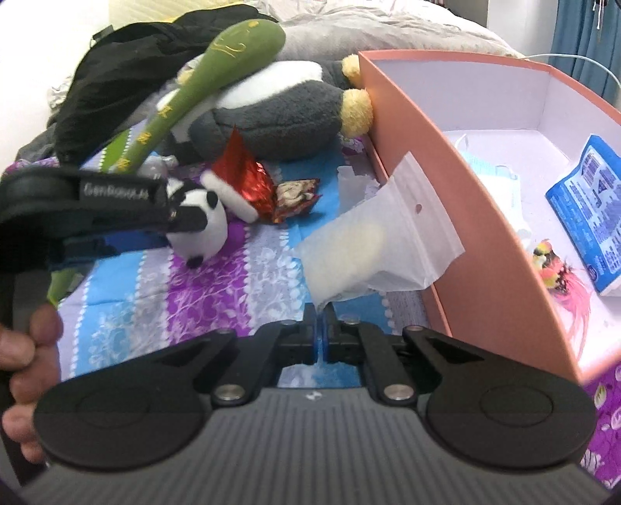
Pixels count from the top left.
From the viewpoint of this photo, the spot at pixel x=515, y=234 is 88 millimetres away.
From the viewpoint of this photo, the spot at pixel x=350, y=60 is 308 millimetres away.
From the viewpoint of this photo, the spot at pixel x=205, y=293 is 229 millimetres away.
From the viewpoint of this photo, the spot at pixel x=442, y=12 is 800 millimetres away.
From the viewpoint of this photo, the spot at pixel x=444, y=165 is 137 millimetres away.
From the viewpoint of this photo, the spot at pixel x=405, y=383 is 64 millimetres away.
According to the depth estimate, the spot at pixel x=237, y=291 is 226 millimetres from the camera.
